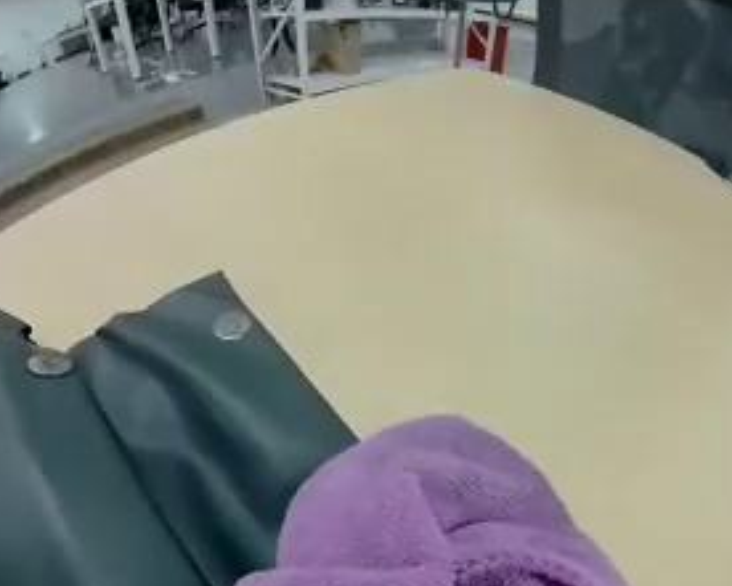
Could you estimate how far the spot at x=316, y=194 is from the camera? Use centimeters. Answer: 31.3 cm.
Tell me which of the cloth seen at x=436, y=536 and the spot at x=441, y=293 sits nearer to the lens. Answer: The cloth seen at x=436, y=536.
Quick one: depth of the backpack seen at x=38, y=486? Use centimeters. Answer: 9.8 cm.
